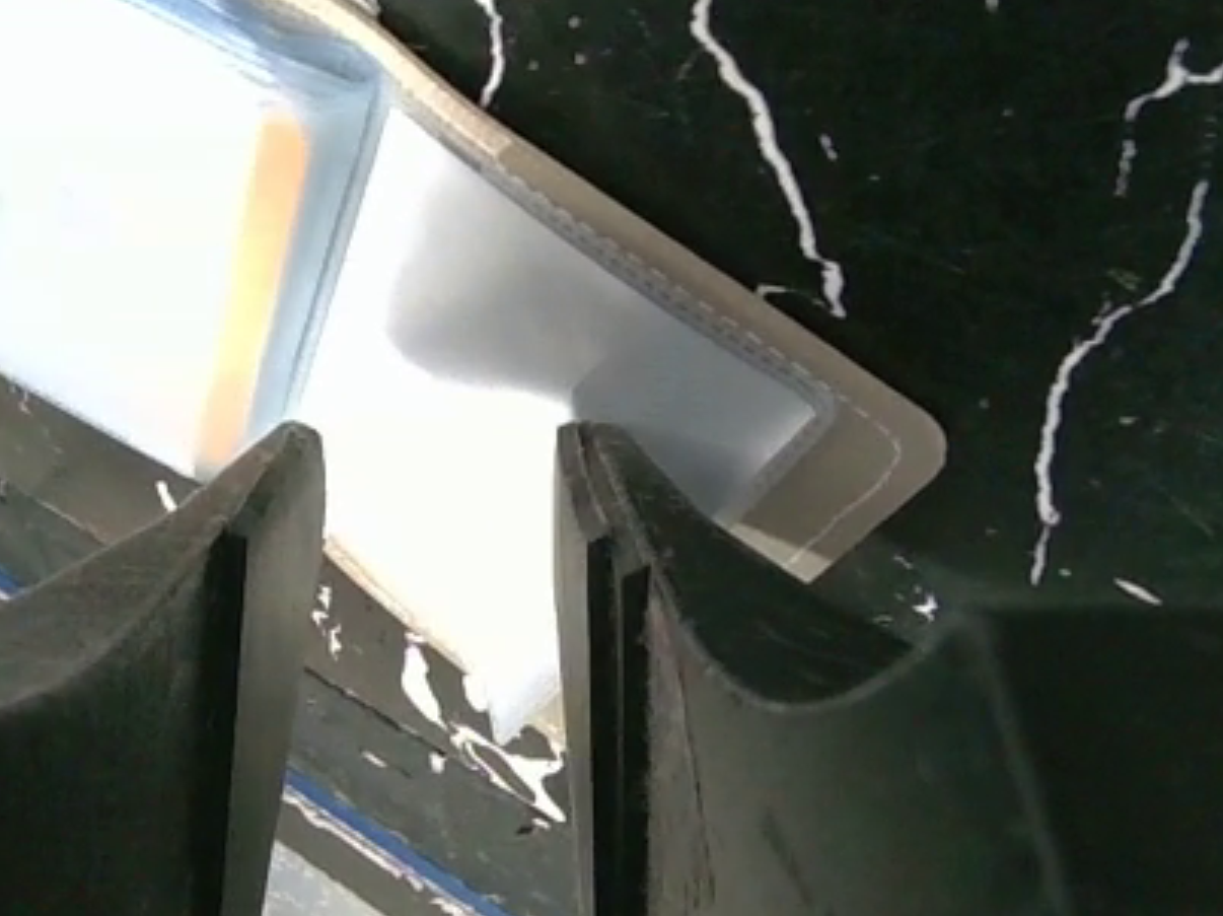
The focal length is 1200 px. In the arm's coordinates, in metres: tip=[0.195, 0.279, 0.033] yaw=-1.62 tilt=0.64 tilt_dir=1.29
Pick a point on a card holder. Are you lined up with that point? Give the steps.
Card holder: pixel (104, 114)
Where the gripper would land if it went straight down: (509, 366)
Offset right in the image ≈ -0.066 m
Offset up in the image ≈ 0.018 m
Image right, in the arm's axes = (cos(yaw), sin(yaw)) = (cos(-1.62), sin(-1.62)) = (-0.049, -0.999)
Image up, in the arm's axes = (-sin(yaw), cos(yaw)) = (0.999, -0.049)
Move = offset right × image right + offset up × image up = -0.066 × (-0.049, -0.999) + 0.018 × (0.999, -0.049) = (0.021, 0.065) m
Target = tip + move = (0.195, 0.279) + (0.021, 0.065) = (0.216, 0.344) m
Distance to move = √(0.021² + 0.065²) = 0.068 m
Lined up (within 0.02 m)? 0.068 ≥ 0.02, so no
